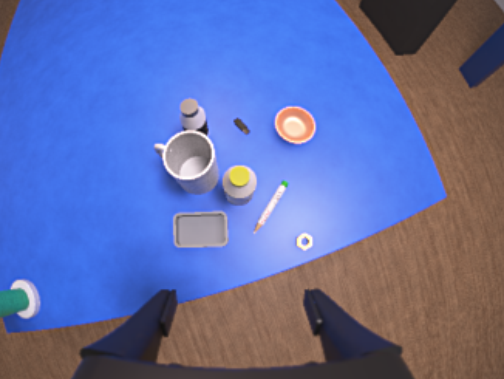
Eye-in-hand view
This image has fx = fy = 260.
<question>Aligning with the plug at [241, 126]. Lateral correction? Vertical correction?
(A) right: 0.3 in; down: 2.8 in
(B) right: 0.3 in; up: 2.8 in</question>
<answer>(B) right: 0.3 in; up: 2.8 in</answer>
<question>What left-right and up-down translation of the end effector aligns it with the mug at [190, 161], leaving depth alone?
(A) left: 3.5 in; up: 0.2 in
(B) right: 3.5 in; up: 0.2 in</question>
<answer>(A) left: 3.5 in; up: 0.2 in</answer>
<question>The tray at [200, 229], relative to the gripper: left side or right side?
(A) left
(B) right</question>
<answer>(A) left</answer>
<question>Check whether the end effector's approach axis comes within 1 in of the marker at [271, 204].
(A) Yes
(B) No</question>
<answer>(B) No</answer>
